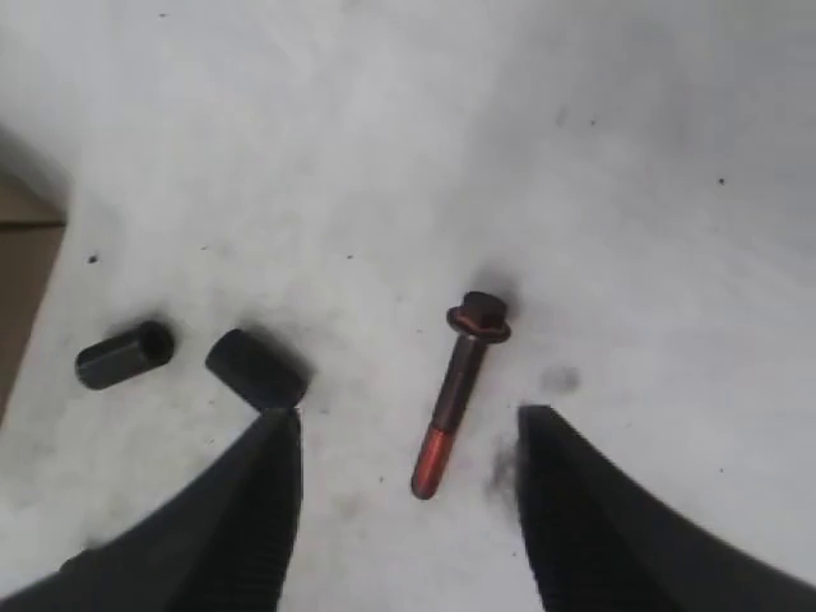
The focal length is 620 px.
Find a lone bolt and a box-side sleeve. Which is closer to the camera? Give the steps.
Lone bolt: pixel (463, 389), depth: about 19.1 cm
Box-side sleeve: pixel (124, 353), depth: about 22.4 cm
Depths: 19.1 < 22.4
Closer to the camera: lone bolt
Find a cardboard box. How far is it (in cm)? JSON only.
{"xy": [19, 292], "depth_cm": 25.0}
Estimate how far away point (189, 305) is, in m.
0.23
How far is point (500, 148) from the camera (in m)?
0.19
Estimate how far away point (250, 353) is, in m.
0.22
